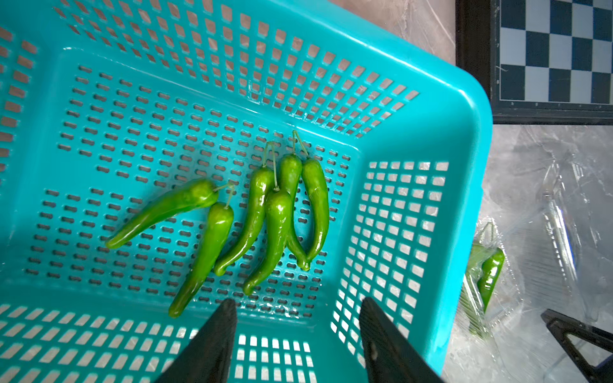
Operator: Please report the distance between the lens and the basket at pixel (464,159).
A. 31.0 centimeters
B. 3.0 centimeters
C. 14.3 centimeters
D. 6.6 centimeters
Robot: C.
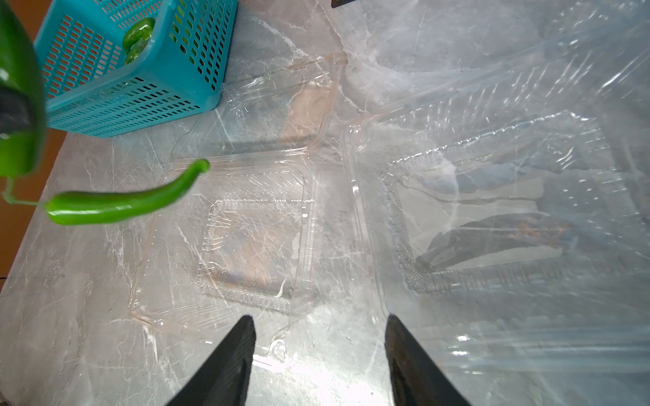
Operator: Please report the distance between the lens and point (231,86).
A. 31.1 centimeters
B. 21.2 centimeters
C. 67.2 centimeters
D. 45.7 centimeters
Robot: A.
